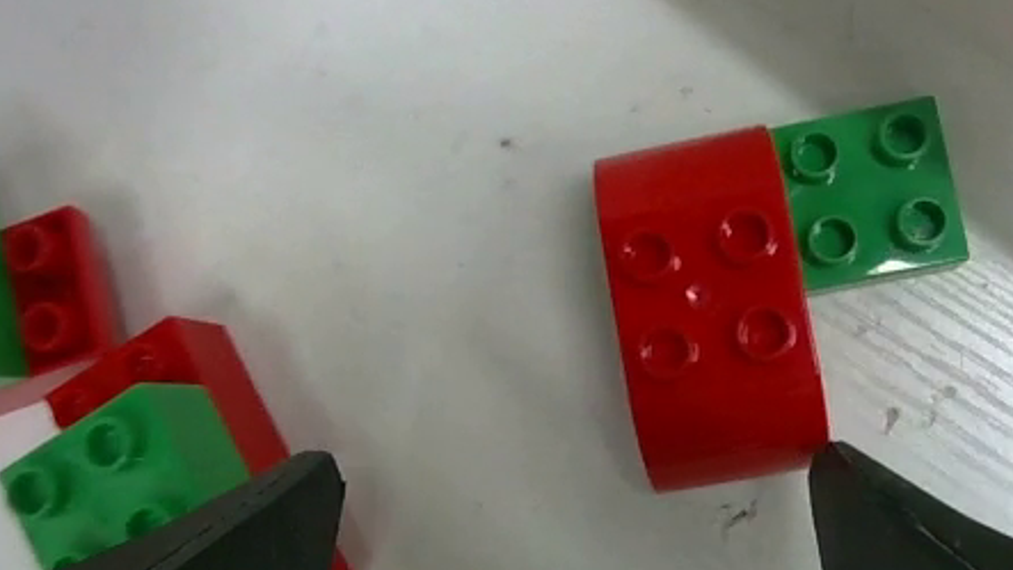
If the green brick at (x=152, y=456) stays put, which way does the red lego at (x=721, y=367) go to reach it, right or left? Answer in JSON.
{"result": "left"}
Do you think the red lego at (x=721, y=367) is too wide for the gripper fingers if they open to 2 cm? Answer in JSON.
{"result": true}
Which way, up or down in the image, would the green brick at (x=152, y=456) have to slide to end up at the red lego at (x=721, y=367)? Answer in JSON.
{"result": "up"}
